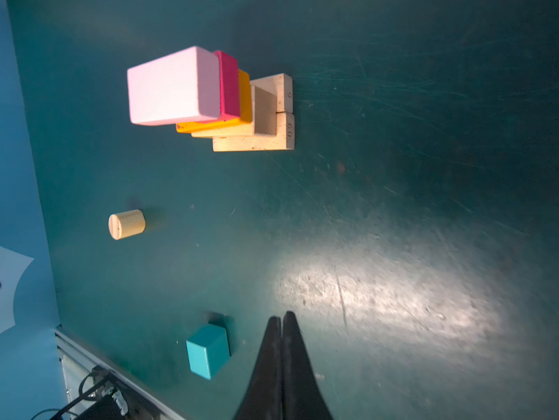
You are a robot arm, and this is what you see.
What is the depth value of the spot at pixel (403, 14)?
13.3 cm
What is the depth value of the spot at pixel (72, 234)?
44.3 cm
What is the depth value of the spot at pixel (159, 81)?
11.8 cm
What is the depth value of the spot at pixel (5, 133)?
46.7 cm
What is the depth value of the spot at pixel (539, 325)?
13.0 cm
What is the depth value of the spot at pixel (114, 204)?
34.3 cm
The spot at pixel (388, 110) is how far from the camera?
14.6 cm
